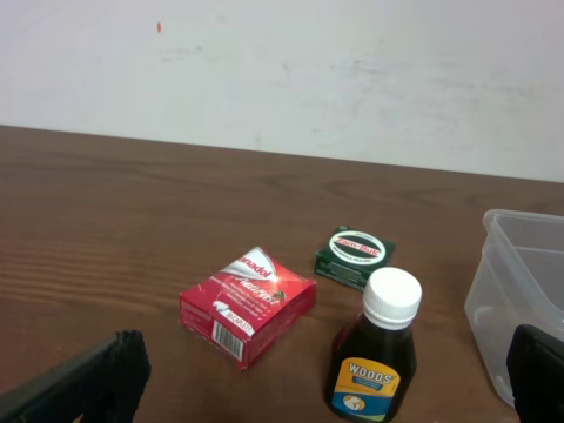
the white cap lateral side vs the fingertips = right
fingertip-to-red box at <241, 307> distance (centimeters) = 19.8
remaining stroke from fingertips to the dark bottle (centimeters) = 8.8
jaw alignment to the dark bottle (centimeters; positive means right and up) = (3.1, -10.5)
